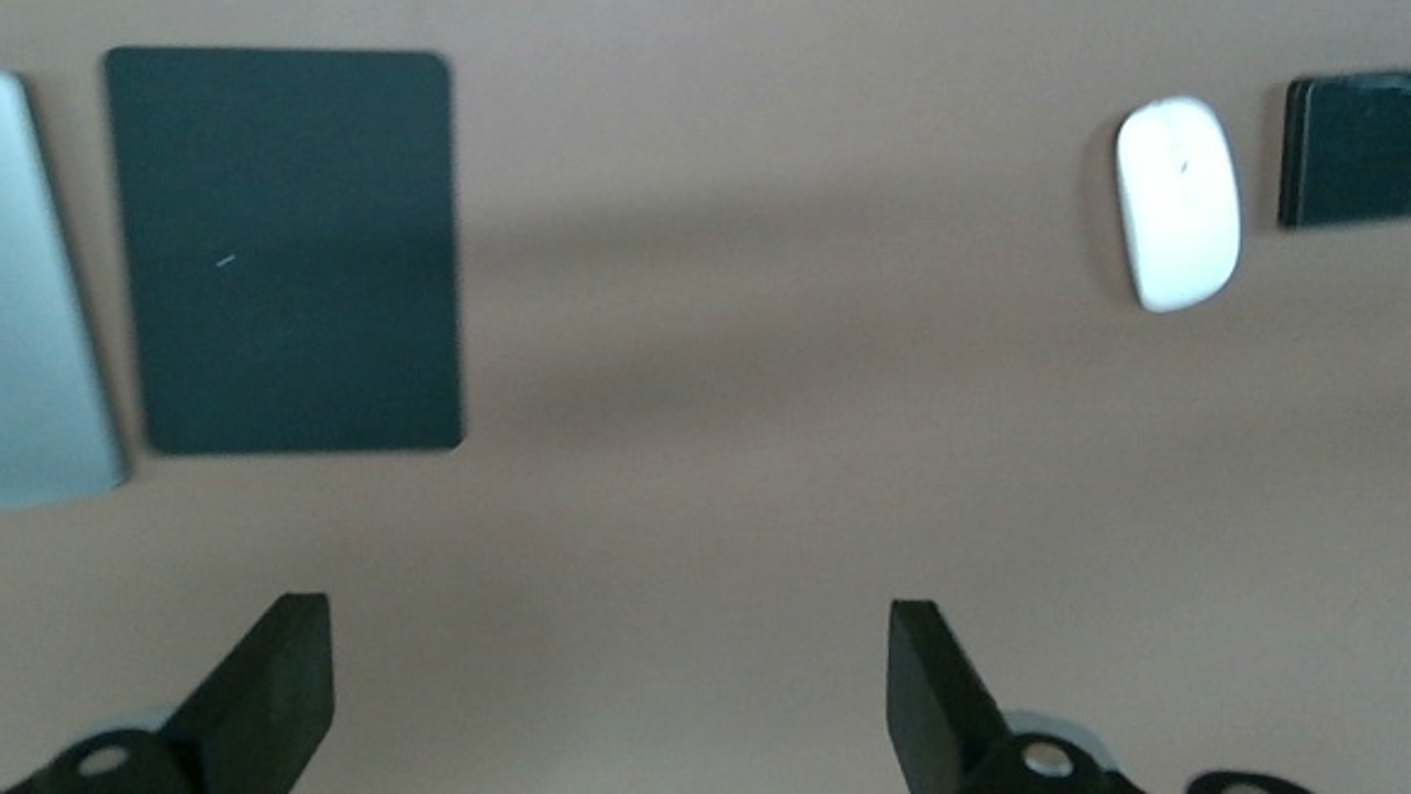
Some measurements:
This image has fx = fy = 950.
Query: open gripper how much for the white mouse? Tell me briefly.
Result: The width of the white mouse is 6.2 centimetres.
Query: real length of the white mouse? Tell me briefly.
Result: In real life, the white mouse is about 11.2 centimetres long.
